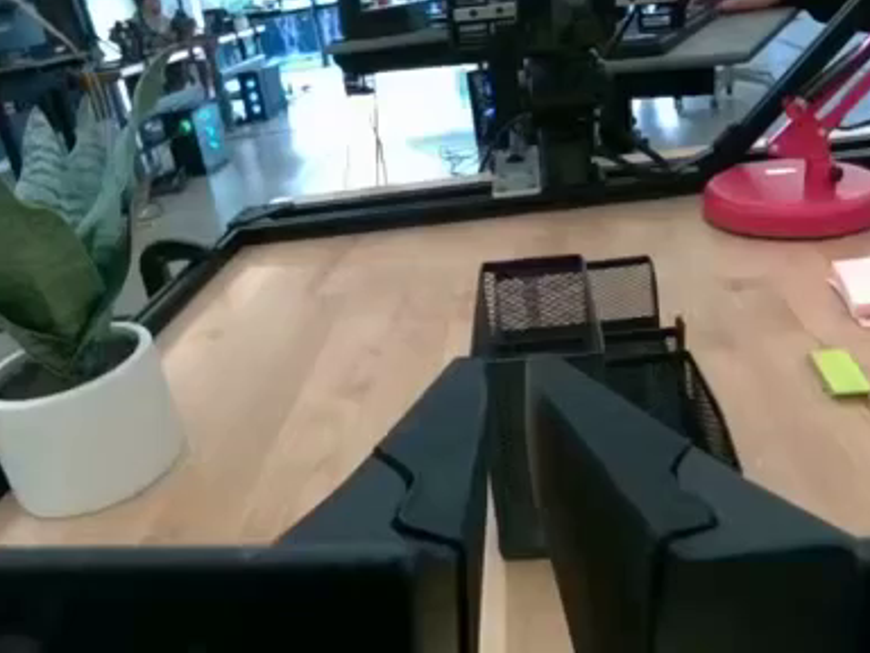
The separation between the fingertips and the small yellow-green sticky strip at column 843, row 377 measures 366 millimetres.
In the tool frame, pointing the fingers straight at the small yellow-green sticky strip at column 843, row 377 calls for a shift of 216 millimetres right and 145 millimetres down.
